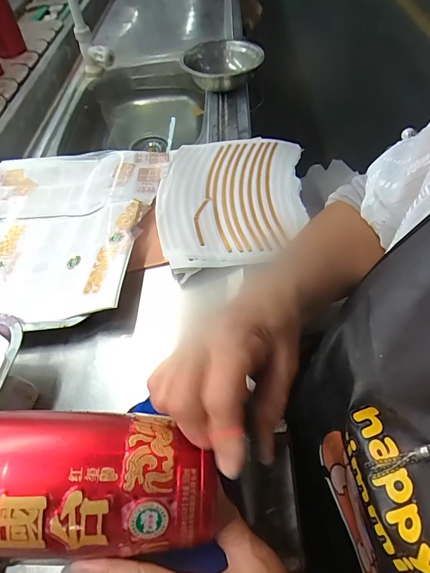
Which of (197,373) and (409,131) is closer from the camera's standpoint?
(197,373)

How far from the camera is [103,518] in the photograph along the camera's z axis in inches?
7.86

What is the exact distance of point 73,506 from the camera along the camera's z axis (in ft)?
0.651

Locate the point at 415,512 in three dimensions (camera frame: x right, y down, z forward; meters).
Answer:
(0.109, 0.122, 0.190)

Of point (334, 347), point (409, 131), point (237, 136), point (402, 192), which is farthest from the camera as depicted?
point (237, 136)

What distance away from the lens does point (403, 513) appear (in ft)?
0.644

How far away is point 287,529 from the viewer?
0.879ft

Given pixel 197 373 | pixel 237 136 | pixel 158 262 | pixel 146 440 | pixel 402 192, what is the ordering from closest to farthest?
pixel 197 373
pixel 146 440
pixel 402 192
pixel 158 262
pixel 237 136

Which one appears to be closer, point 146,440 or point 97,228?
point 146,440

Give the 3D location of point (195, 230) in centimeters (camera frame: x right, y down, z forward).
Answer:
(-2.7, -7.7, 48.2)

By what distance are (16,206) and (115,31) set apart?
0.870 meters

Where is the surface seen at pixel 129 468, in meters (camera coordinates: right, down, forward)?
(-0.051, 0.109, 0.209)

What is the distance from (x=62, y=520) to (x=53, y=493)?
0.016 metres

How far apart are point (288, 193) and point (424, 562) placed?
427mm

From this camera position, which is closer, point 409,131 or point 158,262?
point 409,131

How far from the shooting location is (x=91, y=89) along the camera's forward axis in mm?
872

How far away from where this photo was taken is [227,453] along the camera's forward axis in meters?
0.182

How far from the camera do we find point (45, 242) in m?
0.503

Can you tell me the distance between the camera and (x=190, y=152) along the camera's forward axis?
0.581m

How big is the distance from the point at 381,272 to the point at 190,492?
0.653 ft

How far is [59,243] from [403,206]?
0.433 m

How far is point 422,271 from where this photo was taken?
0.220 m

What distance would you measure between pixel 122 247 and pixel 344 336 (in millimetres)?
290
